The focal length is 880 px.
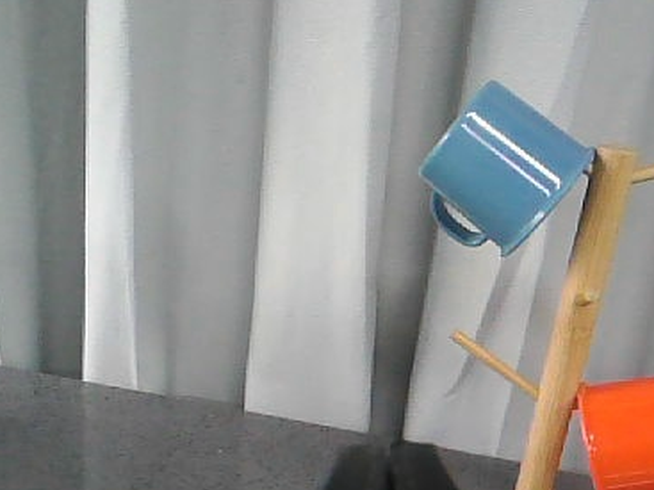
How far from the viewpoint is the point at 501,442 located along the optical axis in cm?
68.7

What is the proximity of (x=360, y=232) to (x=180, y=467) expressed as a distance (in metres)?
0.215

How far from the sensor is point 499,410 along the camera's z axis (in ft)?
2.221

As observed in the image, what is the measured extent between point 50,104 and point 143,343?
197mm

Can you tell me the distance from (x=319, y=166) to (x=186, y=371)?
0.232 metres

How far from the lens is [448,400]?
68.2cm

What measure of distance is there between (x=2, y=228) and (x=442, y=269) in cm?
34.4

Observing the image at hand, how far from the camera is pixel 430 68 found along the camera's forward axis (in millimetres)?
624

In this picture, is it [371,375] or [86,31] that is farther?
[371,375]

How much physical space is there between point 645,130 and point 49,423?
486 millimetres

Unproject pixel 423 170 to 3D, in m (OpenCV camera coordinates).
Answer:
(0.051, -0.039, 0.464)

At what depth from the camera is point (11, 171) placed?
697 millimetres

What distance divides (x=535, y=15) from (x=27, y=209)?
415mm

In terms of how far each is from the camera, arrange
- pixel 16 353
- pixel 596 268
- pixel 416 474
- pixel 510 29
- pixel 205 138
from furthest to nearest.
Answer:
1. pixel 16 353
2. pixel 205 138
3. pixel 510 29
4. pixel 596 268
5. pixel 416 474

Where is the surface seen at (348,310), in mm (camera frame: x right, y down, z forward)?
(16, 50, 661)

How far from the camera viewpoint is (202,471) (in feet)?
2.091

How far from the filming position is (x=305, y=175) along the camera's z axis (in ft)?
2.080

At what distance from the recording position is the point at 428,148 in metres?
0.644

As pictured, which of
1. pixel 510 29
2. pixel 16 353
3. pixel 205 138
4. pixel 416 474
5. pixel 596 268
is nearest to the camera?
pixel 416 474

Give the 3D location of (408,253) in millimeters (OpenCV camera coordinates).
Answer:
(64, 7, 677)

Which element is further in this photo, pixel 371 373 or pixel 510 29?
pixel 371 373

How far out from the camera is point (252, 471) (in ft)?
2.111
